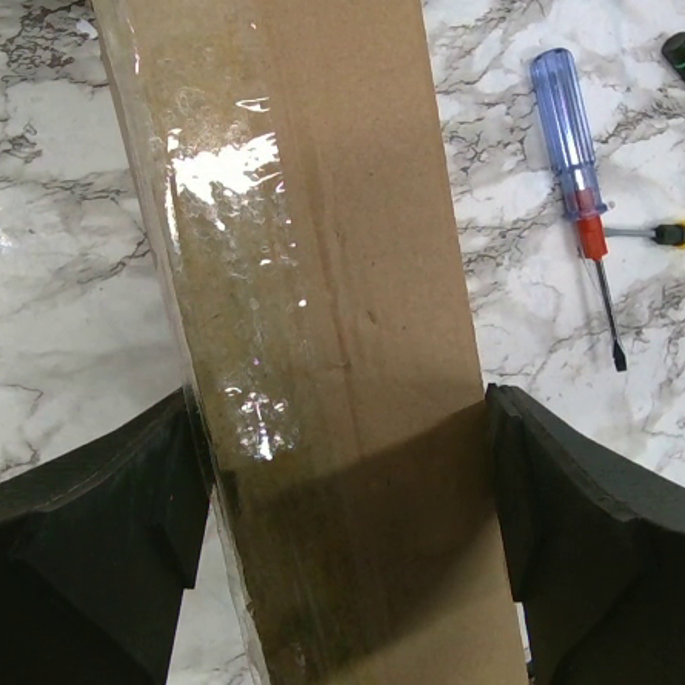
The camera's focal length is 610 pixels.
<question>How big is the gap between the gripper tips and the cardboard box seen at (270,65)? I need it in m. A rough figure will do. Leave out the unit.</question>
<answer>0.08</answer>
<question>How big is the gap between the gripper tips and the blue screwdriver seen at (553,70)? I need it in m. A rough figure will do. Leave out the unit.</question>
<answer>0.27</answer>
